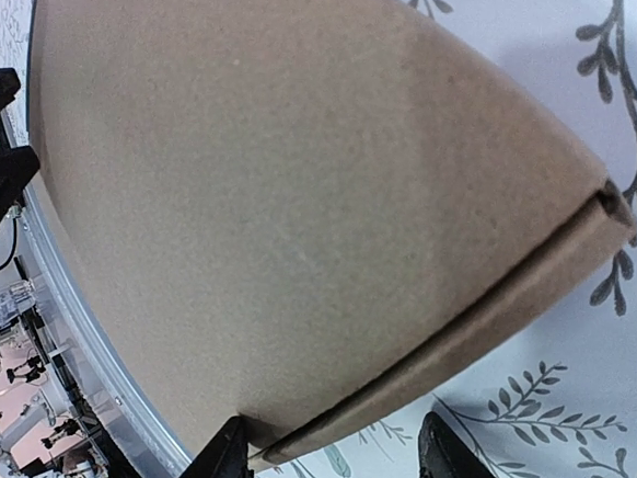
Question: Checking: how far is the spot at pixel (x=564, y=337) from my camera right now?
(A) 35 millimeters (B) 64 millimeters
Answer: B

Question: What's the camera depth reading for the spot at pixel (x=89, y=170)?
(A) 112 millimeters (B) 175 millimeters
Answer: A

Question: camera to the spot at pixel (x=598, y=67) distance pls
(A) 46 millimeters (B) 100 millimeters (C) 220 millimeters
Answer: A

Question: Find the distance between the spot at pixel (x=361, y=446) and the camera.
(A) 196 millimeters (B) 116 millimeters
Answer: B

Question: Depth to the spot at pixel (x=48, y=437), please.
(A) 2504 millimeters (B) 1656 millimeters
Answer: A

Question: How long would a straight line from the spot at pixel (x=48, y=437) to the spot at pixel (x=468, y=405) be?
(A) 13825 millimeters (B) 2113 millimeters (C) 3953 millimeters (D) 7392 millimeters
Answer: C

